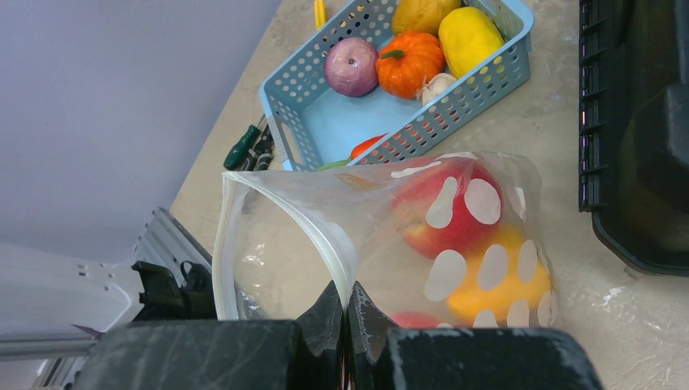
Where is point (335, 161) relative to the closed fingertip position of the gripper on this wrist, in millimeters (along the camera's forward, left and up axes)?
(347, 18, 89)

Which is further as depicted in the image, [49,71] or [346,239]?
[49,71]

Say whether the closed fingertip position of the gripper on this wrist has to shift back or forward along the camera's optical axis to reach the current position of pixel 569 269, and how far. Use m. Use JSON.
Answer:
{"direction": "forward", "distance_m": 0.170}

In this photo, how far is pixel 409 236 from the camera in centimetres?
16.5

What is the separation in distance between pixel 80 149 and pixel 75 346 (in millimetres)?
383

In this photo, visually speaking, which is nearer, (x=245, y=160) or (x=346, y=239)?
(x=346, y=239)

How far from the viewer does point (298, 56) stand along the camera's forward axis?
47.8cm

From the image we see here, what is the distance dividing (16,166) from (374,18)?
1.880ft

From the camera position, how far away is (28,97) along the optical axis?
504mm

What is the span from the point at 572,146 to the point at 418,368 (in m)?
0.38

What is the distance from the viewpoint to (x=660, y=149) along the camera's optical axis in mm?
141

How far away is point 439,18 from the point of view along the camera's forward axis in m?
0.42

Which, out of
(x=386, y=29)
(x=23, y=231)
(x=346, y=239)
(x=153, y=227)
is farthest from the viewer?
(x=153, y=227)

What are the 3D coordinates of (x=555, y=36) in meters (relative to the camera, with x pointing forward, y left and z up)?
(0.381, -0.224, 0.178)

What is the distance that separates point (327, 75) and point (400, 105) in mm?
108

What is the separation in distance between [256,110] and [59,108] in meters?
0.29

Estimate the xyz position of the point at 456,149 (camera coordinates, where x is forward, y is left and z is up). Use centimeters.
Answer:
(40.7, -12.2, 5.7)

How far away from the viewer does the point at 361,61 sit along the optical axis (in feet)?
1.49

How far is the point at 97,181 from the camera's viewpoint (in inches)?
24.07

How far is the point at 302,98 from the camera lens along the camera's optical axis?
535 mm

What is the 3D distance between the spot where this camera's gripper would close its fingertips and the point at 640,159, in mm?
141

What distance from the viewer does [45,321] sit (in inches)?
13.35

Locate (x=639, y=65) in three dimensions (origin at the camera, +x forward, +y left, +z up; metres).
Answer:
(0.179, -0.148, 0.069)

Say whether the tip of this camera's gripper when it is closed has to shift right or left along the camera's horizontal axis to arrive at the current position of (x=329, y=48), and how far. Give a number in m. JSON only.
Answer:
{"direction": "left", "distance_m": 0.027}

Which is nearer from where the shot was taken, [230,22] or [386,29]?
[386,29]

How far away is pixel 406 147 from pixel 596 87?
191 millimetres

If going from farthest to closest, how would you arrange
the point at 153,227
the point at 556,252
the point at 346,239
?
the point at 153,227 > the point at 556,252 > the point at 346,239
